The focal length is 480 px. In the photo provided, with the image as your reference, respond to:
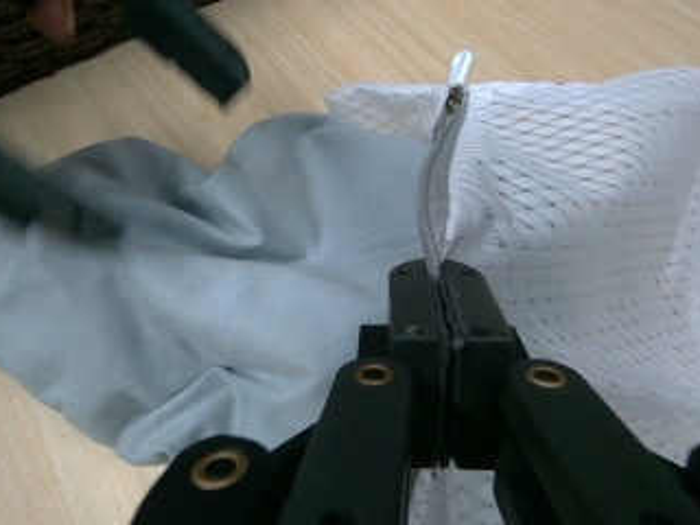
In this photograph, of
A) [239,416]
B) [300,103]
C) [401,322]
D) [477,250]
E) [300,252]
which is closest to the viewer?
[401,322]

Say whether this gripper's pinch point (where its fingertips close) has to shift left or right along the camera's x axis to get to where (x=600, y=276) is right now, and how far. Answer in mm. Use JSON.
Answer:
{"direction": "right", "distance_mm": 77}

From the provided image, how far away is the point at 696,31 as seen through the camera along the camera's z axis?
0.274 m

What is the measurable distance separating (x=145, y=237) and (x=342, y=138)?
0.097 m

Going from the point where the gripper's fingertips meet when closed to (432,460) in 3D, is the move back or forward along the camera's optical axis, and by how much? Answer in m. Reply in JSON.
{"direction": "back", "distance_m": 0.032}

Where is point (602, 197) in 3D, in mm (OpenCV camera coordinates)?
(89, -23, 161)

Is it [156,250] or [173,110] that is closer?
[156,250]

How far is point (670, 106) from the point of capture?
16.2 centimetres

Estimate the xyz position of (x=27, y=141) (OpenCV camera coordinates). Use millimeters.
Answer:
(-180, -68, 278)

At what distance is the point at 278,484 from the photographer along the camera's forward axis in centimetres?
5.9

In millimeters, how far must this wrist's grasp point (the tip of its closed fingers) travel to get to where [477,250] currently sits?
59

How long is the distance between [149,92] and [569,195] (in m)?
0.245

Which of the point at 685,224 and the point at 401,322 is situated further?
the point at 685,224

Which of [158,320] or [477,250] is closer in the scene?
[477,250]

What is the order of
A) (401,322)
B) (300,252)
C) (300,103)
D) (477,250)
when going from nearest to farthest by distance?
(401,322)
(477,250)
(300,252)
(300,103)

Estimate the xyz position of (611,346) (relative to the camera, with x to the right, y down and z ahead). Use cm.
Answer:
(10.3, 3.3, 17.9)

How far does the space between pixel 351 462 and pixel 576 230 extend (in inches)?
5.46

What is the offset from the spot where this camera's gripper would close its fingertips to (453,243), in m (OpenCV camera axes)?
(0.016, -0.012, 0.039)

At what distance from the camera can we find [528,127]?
6.66 inches

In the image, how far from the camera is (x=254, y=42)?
0.302 m

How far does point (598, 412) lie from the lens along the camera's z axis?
5.9 cm

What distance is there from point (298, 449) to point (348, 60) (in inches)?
10.49

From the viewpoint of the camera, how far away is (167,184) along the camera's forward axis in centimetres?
23.6

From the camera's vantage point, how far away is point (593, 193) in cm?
16.0

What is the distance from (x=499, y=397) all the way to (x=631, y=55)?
28.4 centimetres

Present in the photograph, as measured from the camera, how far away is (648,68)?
0.264 m

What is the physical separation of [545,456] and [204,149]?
0.247 metres
